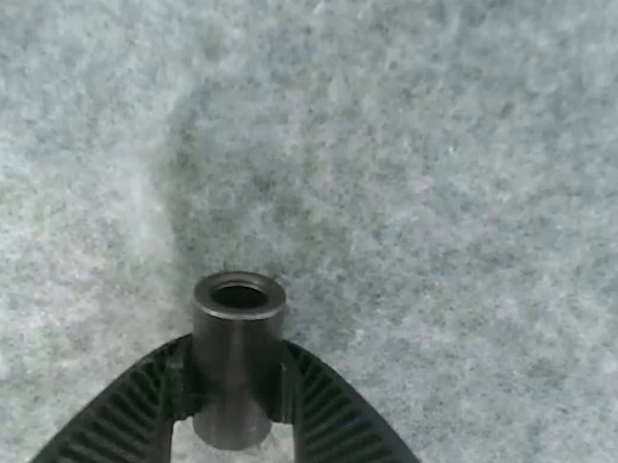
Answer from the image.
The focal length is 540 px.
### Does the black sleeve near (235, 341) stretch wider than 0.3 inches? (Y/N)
Y

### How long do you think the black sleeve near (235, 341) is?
1.6 inches

